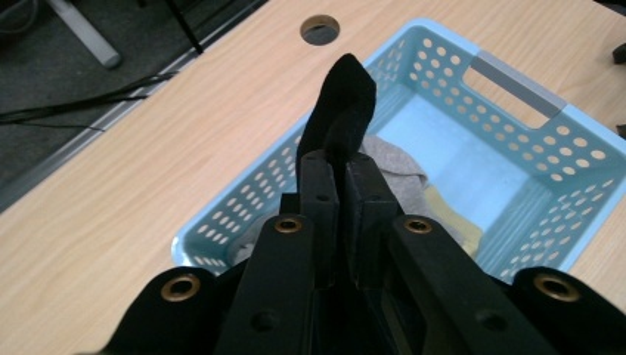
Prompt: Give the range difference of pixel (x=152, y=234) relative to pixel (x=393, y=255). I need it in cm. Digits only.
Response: 24.9

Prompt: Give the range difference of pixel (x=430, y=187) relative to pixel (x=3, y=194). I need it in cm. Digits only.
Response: -74.3

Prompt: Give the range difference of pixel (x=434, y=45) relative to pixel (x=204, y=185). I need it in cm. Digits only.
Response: -4.4

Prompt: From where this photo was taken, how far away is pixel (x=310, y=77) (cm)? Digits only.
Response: 37.7

